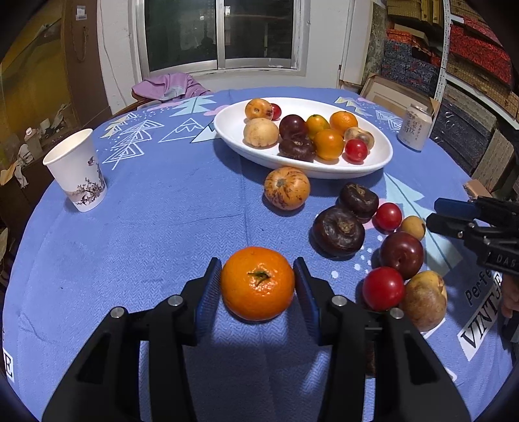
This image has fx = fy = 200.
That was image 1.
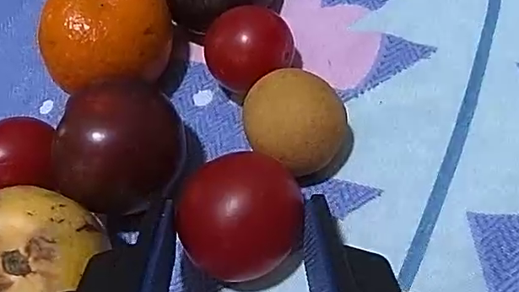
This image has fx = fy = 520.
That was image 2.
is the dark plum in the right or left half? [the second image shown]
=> left
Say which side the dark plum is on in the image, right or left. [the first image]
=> right
